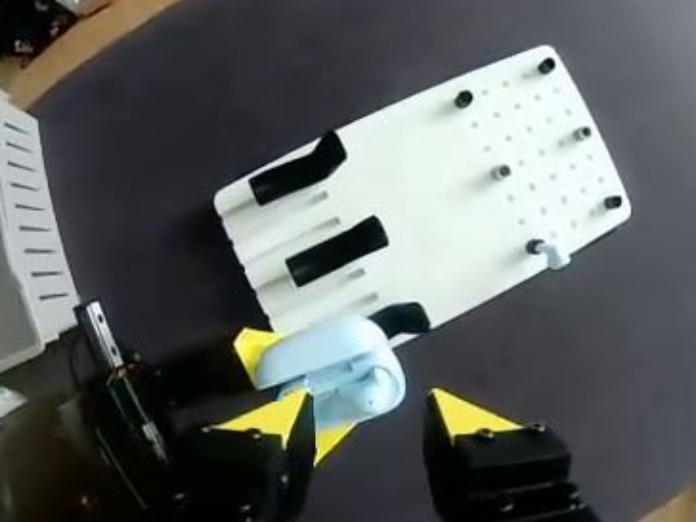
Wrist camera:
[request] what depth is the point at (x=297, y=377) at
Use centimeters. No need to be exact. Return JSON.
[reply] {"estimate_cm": 14}
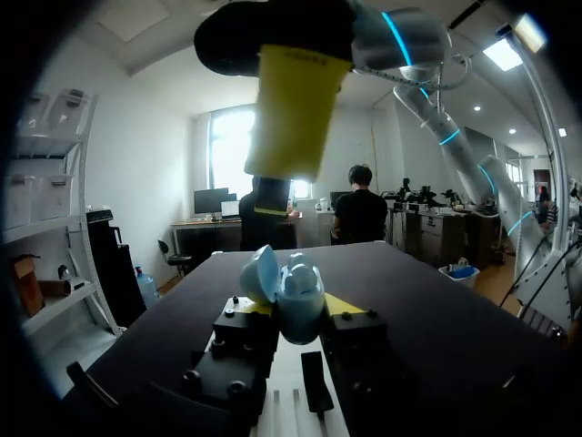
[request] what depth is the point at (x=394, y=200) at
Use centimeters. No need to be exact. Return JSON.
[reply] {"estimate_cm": 245}
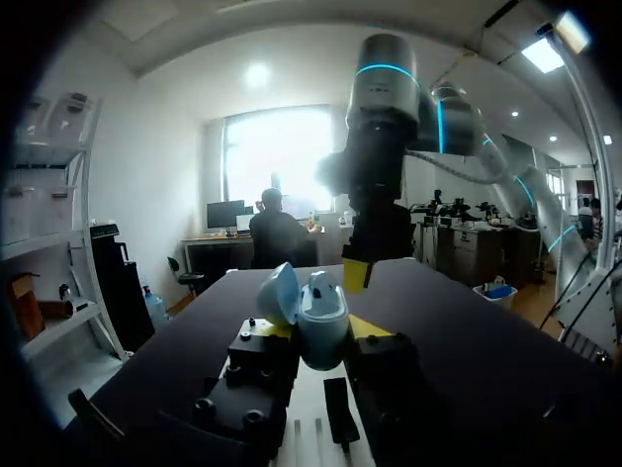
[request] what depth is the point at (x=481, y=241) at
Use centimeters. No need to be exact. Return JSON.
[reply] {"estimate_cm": 128}
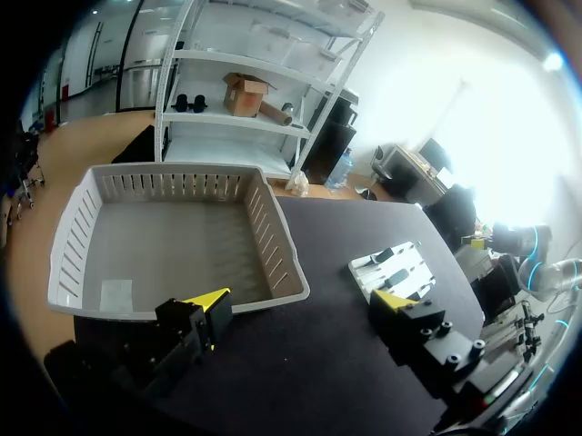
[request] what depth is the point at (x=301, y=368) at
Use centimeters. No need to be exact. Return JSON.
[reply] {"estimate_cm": 20}
